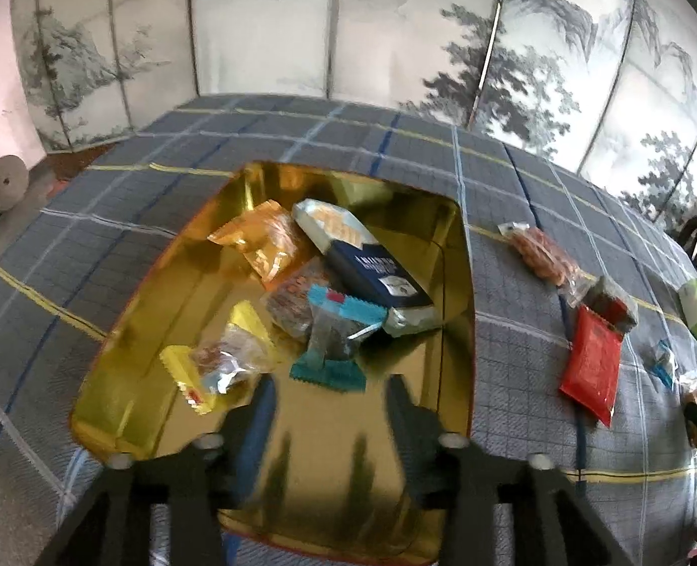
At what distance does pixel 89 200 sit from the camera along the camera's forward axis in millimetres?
274

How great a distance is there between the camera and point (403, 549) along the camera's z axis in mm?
111

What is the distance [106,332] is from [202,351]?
0.327 feet

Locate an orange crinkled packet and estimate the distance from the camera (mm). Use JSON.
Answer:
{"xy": [261, 241], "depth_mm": 205}

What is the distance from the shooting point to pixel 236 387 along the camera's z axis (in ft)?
0.529

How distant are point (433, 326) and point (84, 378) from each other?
9.46 inches

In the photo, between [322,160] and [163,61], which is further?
[163,61]

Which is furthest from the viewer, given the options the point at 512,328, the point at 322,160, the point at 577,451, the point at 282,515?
the point at 322,160

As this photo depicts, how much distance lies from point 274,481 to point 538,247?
0.284 metres

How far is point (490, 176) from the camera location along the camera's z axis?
380 mm

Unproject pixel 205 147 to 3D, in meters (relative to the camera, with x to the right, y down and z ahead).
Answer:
(-0.189, -0.187, 0.358)

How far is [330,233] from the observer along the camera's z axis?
197 millimetres

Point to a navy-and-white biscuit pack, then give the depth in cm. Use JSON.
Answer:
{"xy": [374, 271], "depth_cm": 18.5}

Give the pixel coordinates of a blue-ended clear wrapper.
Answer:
[334, 344]

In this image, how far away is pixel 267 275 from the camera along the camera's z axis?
0.198m

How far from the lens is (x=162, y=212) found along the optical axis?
260 mm

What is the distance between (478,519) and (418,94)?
1.069m

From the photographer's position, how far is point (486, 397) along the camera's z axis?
173 millimetres

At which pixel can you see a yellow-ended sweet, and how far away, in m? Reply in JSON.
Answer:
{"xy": [213, 364], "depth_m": 0.145}

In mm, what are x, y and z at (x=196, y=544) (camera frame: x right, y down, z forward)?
(-28, 48, 36)

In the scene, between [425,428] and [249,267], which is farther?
[249,267]
